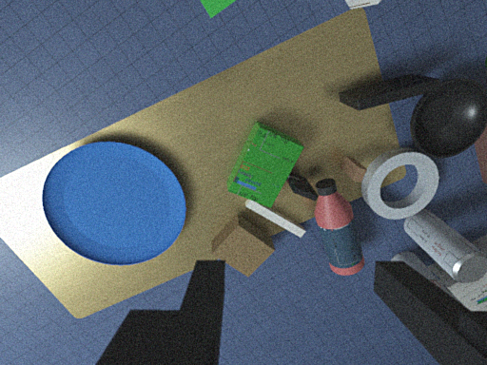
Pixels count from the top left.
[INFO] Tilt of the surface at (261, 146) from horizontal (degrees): 0°
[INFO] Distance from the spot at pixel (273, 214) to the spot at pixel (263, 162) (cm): 10 cm
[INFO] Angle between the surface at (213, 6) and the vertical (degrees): 90°
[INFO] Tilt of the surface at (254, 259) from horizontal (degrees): 0°
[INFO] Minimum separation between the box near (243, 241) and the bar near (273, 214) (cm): 2 cm
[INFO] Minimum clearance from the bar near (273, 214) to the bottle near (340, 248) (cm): 2 cm
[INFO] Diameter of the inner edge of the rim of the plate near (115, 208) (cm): 20 cm
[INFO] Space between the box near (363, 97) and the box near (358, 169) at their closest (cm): 8 cm
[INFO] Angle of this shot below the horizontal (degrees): 66°
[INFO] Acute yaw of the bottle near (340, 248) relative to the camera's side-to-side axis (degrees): 70°
